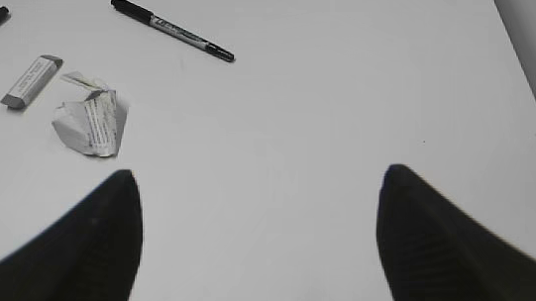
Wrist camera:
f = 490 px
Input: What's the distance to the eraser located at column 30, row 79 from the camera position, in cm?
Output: 40.9
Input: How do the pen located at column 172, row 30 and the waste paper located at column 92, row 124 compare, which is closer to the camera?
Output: waste paper
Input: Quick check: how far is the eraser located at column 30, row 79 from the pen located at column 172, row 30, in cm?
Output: 13.0
